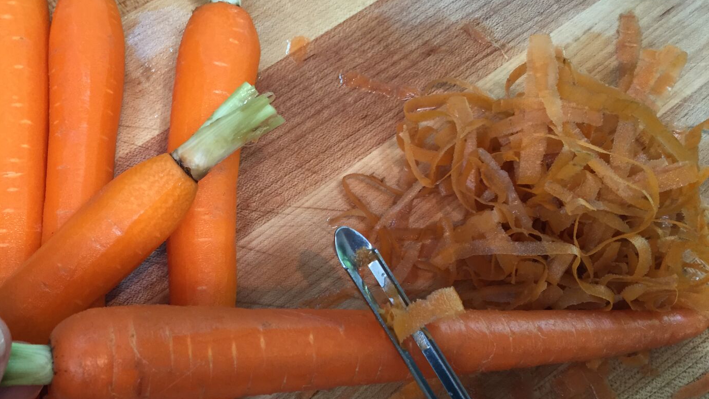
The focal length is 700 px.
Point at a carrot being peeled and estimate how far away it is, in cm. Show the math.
Position in the image: (309, 350)
Edges: (17, 365), (706, 325)
Apparent size = √((706 - 17)² + (365 - 325)²) = 690 px
Actual size ≈ 21.3 cm
Distance = focal length × actual size / apparent size = 700 × 21.3 / 690 = 21.6 cm
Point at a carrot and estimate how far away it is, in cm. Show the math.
Position in the image: (125, 223)
Edges: (9, 322), (266, 98)
Apparent size = √((266 - 9)² + (322 - 98)²) = 341 px
Actual size ≈ 10.5 cm
Distance = focal length × actual size / apparent size = 700 × 10.5 / 341 = 21.6 cm
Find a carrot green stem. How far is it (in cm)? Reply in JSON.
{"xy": [19, 355], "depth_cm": 18.1}
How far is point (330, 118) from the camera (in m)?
0.272
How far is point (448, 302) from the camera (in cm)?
20.1
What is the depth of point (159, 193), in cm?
21.6
